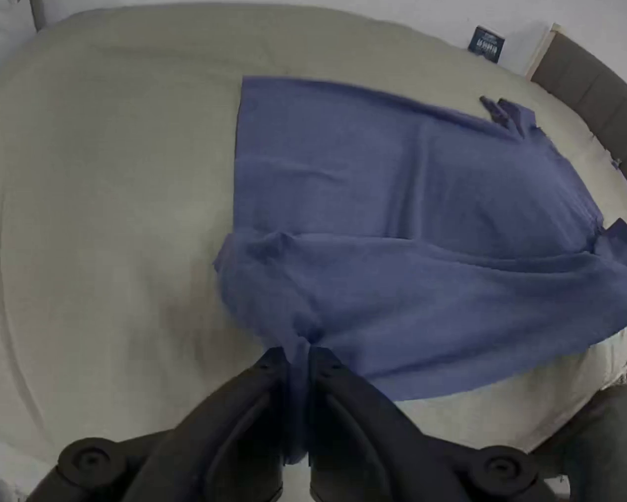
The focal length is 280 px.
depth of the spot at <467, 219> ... 0.255 m.
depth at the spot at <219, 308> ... 0.175 m.
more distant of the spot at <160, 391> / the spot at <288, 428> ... The spot at <160, 391>.
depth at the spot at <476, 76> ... 0.590 m.
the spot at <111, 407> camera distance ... 0.128 m.
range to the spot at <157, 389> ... 0.142 m.
